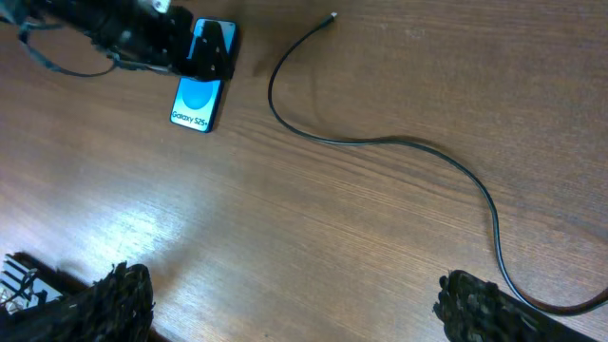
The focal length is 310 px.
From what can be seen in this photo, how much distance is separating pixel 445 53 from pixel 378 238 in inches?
8.48

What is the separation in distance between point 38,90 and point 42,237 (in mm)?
280

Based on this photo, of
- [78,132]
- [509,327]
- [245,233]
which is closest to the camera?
[509,327]

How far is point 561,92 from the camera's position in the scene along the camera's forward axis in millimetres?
293

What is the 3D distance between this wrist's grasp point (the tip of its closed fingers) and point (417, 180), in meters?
0.273

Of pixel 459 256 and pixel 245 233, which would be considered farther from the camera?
pixel 245 233

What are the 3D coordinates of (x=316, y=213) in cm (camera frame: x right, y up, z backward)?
(1.9, -5.2, -37.4)

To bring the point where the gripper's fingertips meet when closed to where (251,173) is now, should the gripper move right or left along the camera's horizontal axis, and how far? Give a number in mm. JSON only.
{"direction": "left", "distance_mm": 66}

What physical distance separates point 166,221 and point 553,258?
46.9 cm

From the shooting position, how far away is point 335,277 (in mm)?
361

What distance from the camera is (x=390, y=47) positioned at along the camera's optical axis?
0.354 metres

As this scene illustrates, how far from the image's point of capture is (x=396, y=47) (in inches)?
13.84

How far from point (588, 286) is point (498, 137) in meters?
0.155

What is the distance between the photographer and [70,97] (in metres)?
0.554

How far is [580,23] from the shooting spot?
11.46 inches

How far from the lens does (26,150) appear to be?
0.592 m

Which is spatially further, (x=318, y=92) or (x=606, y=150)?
(x=318, y=92)

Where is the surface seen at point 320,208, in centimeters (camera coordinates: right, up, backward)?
(2.3, -4.6, -37.3)

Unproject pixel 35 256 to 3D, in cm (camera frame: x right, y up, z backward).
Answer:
(-49.0, -16.0, -56.3)

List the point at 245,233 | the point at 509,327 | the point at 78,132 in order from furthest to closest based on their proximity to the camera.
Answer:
1. the point at 78,132
2. the point at 245,233
3. the point at 509,327

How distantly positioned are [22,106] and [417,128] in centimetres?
73.6

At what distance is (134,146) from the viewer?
19.28 inches

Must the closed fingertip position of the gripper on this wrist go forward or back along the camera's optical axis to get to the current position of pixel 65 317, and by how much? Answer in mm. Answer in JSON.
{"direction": "back", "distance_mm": 32}

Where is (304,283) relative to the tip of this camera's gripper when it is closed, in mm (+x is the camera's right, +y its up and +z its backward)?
(4, -103, -280)

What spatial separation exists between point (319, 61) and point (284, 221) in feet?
0.675

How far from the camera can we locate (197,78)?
339mm
